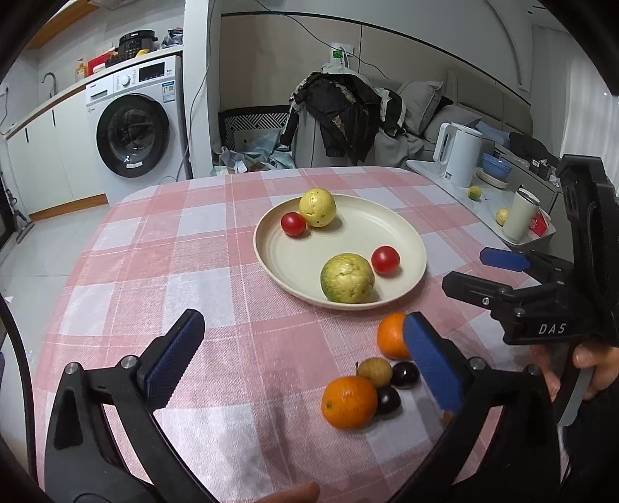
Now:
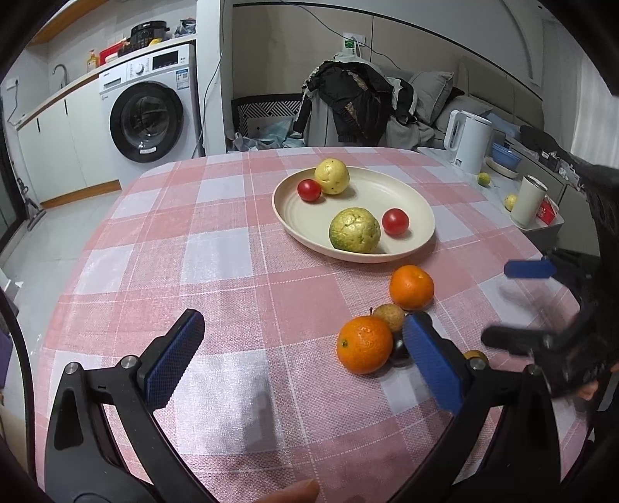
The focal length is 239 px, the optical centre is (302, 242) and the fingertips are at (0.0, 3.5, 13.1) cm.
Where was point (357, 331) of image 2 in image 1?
[340, 395]
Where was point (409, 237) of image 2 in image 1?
[399, 275]
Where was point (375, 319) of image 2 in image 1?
[360, 380]
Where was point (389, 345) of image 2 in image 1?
[374, 404]
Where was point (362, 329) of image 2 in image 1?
[346, 394]
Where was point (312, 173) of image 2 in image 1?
[297, 205]
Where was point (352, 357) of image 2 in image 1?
[336, 418]
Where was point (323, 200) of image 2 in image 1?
[308, 233]
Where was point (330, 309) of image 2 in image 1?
[316, 361]
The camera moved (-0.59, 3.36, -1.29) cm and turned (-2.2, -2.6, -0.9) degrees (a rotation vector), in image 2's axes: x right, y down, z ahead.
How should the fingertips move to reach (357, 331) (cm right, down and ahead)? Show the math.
Same point in image 1: (340, 395)
Lens distortion: too large to triangulate
Depth by eye ≈ 13.7 cm
Right of the camera ≈ 3.3 cm
Down from the camera ≈ 5.5 cm
Offset = (right, down, depth) − fingertips = (3.3, 5.5, 13.7) − (0.0, 3.5, 13.1) = (3.3, 2.0, 0.6) cm
Between the fingers? no
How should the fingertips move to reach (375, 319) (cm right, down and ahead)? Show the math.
Same point in image 1: (360, 380)
Lens distortion: too large to triangulate
Depth by eye ≈ 14.4 cm
Right of the camera ≈ 4.7 cm
Down from the camera ≈ 5.0 cm
Offset = (right, down, depth) − fingertips = (4.7, 5.0, 14.4) − (0.0, 3.5, 13.1) = (4.7, 1.5, 1.3) cm
Between the fingers? maybe
